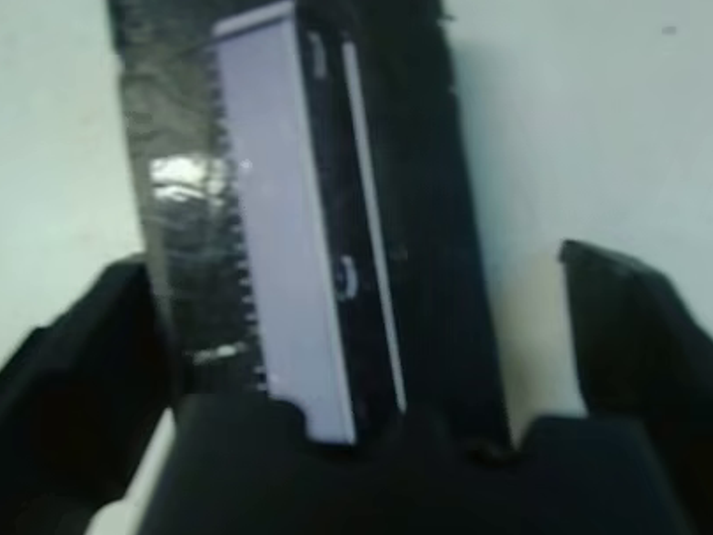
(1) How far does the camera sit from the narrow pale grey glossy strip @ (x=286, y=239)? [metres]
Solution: About 0.092 metres from the camera.
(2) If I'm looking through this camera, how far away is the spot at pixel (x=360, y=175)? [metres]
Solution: The depth is 0.096 metres.
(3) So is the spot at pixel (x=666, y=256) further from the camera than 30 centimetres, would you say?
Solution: No
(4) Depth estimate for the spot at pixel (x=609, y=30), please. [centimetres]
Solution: Maybe 12.1 centimetres.
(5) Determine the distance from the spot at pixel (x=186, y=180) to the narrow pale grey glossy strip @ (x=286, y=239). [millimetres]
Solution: The distance is about 23 millimetres.
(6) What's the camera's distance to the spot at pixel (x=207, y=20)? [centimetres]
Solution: It's roughly 10.1 centimetres from the lens.
